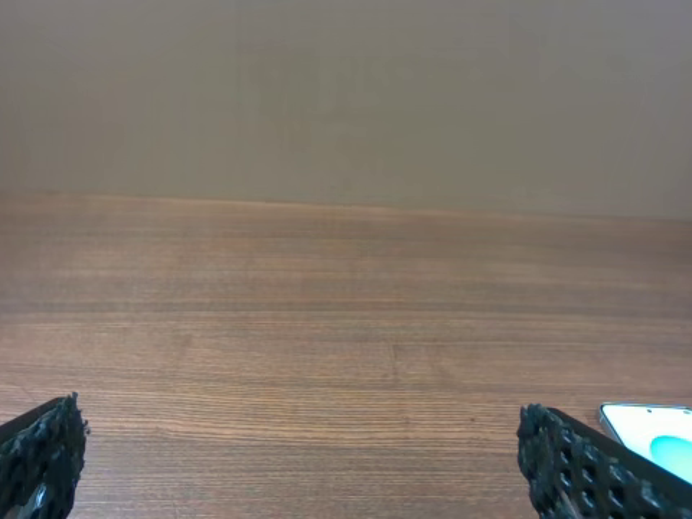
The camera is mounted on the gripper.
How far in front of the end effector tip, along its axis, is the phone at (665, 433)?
15.5 centimetres
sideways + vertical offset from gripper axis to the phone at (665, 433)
right by 23.5 centimetres, then down by 16.6 centimetres
